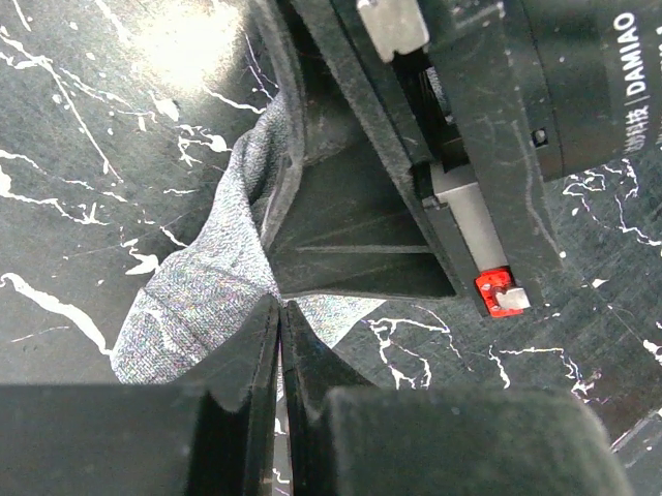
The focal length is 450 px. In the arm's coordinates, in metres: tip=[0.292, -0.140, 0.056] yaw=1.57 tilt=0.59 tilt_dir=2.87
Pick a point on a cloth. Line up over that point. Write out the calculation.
Cloth: at (191, 307)
Going straight down, the gripper lands at: (261, 263)
Offset right in the image ≈ -0.028 m
Offset up in the image ≈ 0.003 m
Image right, in the arm's axes = (cos(yaw), sin(yaw)) = (cos(1.57), sin(1.57)) = (0.001, 1.000)
Image up, in the arm's axes = (-sin(yaw), cos(yaw)) = (-1.000, 0.001)
Move = offset right × image right + offset up × image up = -0.028 × (0.001, 1.000) + 0.003 × (-1.000, 0.001) = (-0.003, -0.028) m
Goal = tip + move = (0.292, -0.140) + (-0.003, -0.028) = (0.289, -0.168) m
Distance to move = √((-0.003)² + (-0.028)²) = 0.028 m
Lined up to begin with (within 0.02 m)? 0.028 ≥ 0.02, so no
